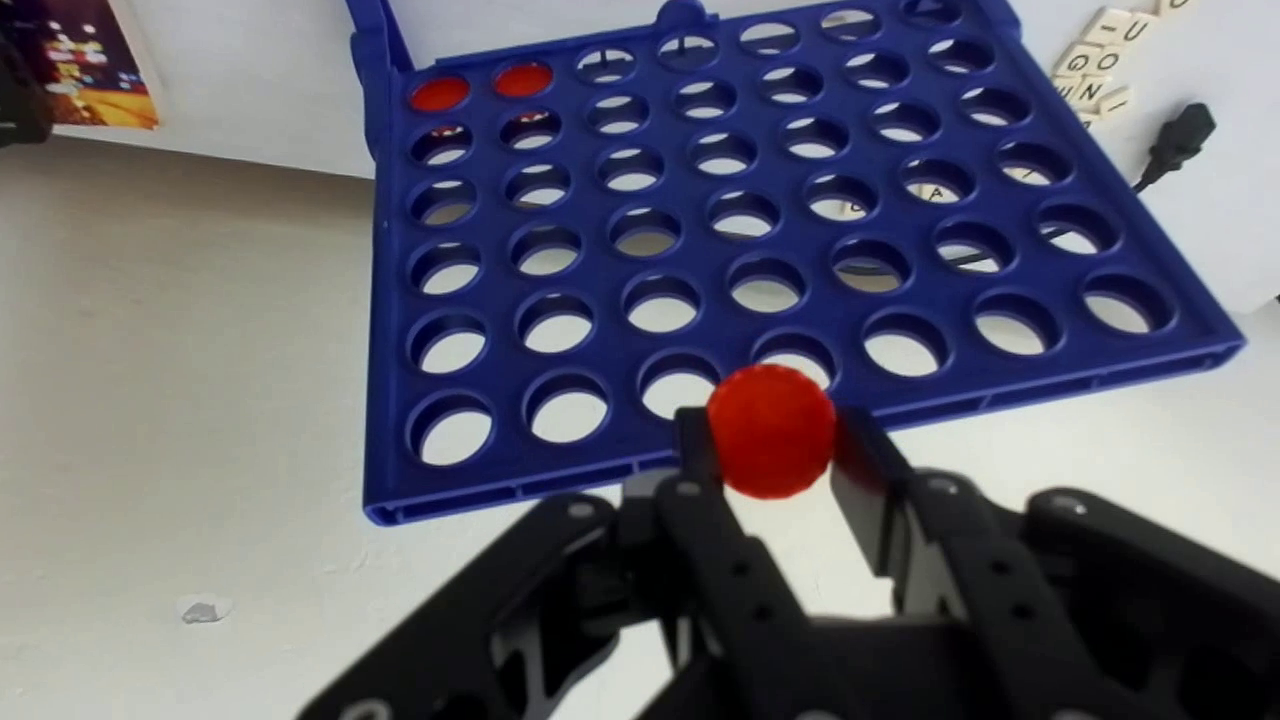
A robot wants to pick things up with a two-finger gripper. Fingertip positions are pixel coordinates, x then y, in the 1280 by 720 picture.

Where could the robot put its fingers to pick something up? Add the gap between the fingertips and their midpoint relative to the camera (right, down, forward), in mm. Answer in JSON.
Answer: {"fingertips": [[1125, 159], [1236, 101]], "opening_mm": 64, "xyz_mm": [344, -151, 473]}

